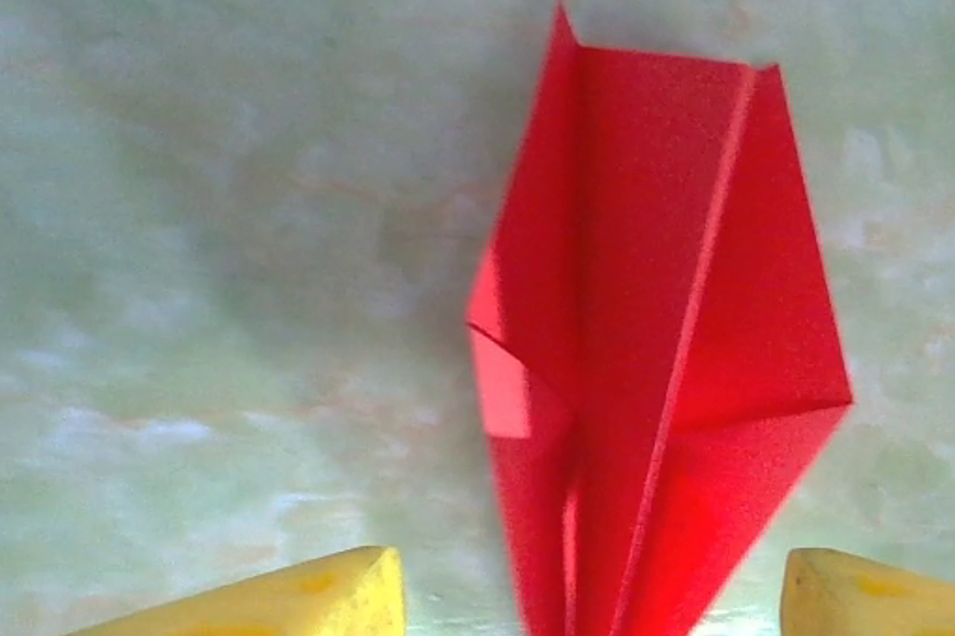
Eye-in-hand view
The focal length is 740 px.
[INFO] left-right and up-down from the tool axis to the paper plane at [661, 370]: right by 0.6 inches; down by 0.8 inches
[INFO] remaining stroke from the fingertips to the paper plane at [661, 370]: 2.8 inches
